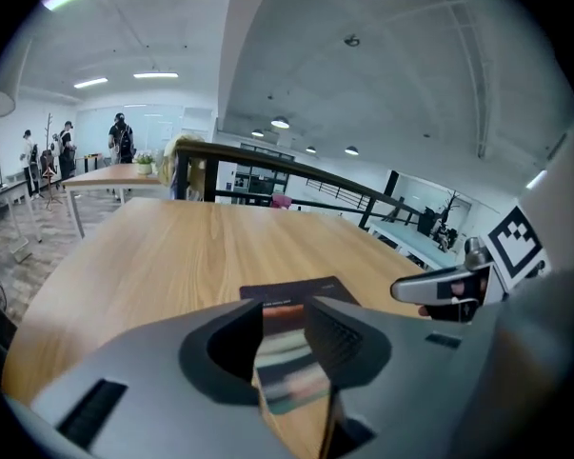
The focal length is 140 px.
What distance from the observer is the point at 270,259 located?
0.348 metres

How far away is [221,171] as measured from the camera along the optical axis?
20.040ft

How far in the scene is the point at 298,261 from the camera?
370 millimetres

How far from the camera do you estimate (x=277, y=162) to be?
0.729m

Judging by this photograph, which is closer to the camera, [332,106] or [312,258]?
[312,258]

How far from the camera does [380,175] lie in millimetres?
5005

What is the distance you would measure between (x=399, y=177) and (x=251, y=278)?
6.607m

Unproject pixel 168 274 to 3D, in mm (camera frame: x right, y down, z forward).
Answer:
(-215, 84, 210)

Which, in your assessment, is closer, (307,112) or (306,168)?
(306,168)

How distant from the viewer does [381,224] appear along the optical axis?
49.77 inches

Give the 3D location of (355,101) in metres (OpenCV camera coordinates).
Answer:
(1.925, -3.513, 2.923)

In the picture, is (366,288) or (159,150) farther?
(159,150)

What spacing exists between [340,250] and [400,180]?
620.5 cm

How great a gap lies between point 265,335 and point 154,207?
56.5 cm

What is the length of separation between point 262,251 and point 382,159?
6318 mm

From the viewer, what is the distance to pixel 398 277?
1.358 ft

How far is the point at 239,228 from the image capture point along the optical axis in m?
0.447

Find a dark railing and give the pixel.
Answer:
(290, 172)
